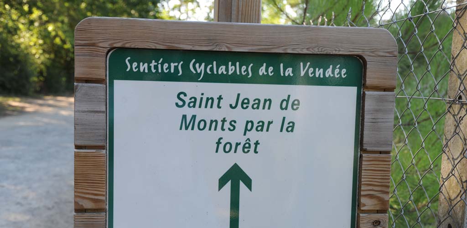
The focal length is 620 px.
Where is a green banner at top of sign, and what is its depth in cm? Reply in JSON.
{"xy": [235, 67], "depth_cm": 98.4}
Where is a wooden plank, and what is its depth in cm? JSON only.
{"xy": [247, 40], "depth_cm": 97.3}
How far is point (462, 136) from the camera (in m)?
1.141
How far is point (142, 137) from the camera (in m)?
0.984
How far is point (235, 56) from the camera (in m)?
0.982
